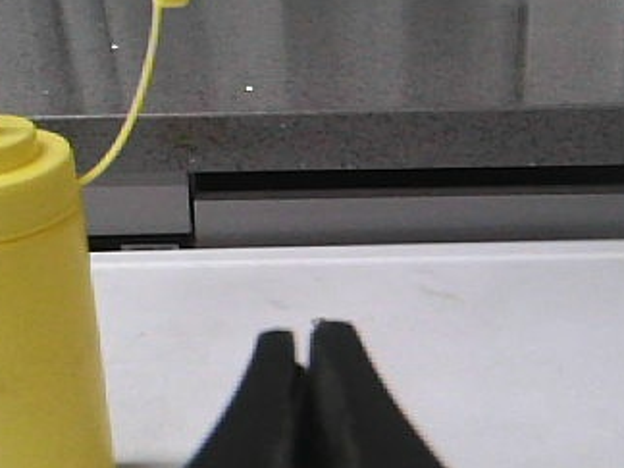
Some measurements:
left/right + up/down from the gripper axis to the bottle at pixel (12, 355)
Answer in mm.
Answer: 108 to the left and 120 down
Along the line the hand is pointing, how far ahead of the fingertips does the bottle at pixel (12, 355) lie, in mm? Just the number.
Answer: 191
